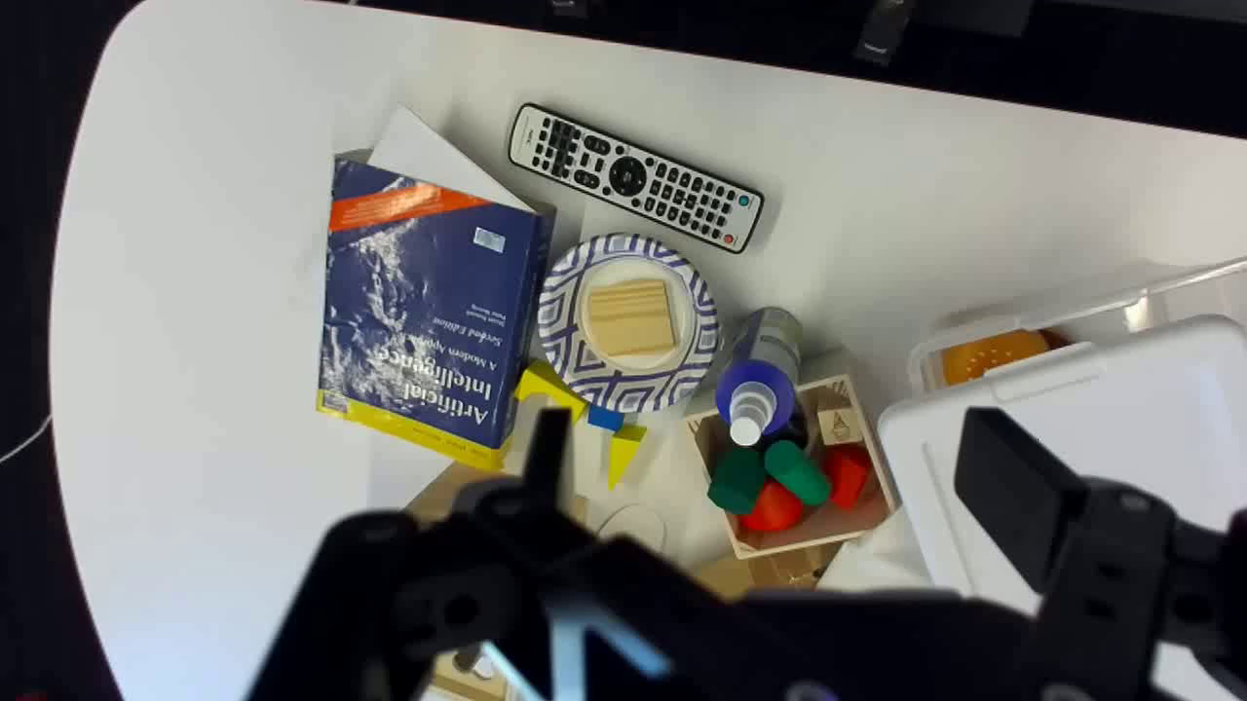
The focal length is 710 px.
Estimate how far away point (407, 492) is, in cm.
72.3
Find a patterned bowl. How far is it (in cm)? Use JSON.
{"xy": [697, 327], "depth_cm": 56.8}
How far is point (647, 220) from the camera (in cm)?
57.7
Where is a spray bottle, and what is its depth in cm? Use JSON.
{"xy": [764, 371], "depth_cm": 45.7}
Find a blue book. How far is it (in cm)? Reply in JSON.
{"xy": [420, 302], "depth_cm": 60.5}
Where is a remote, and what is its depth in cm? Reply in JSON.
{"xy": [636, 178], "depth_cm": 55.9}
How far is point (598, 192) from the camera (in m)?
0.57
